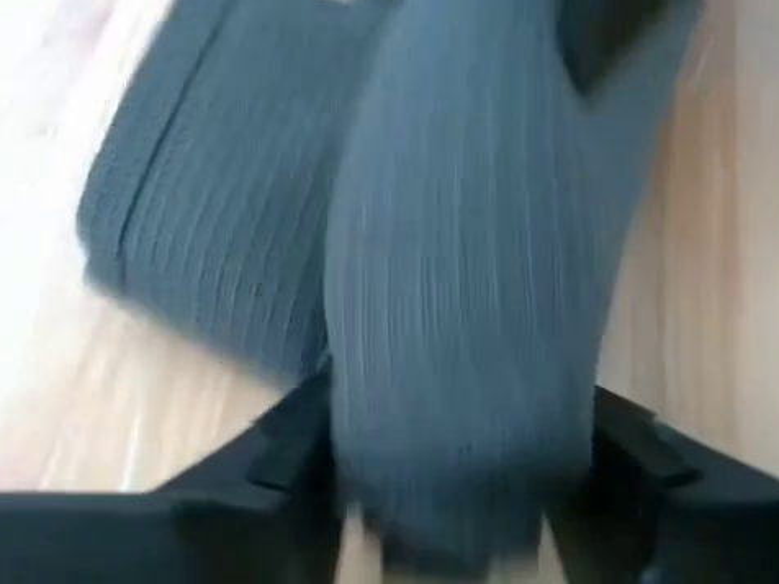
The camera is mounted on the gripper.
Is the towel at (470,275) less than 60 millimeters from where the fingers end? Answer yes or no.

yes

